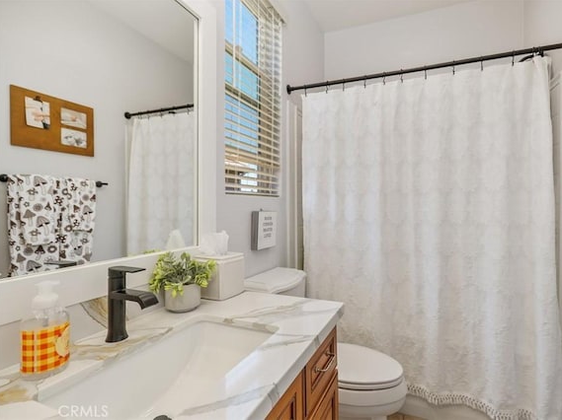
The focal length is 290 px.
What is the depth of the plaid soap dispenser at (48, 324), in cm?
57.0
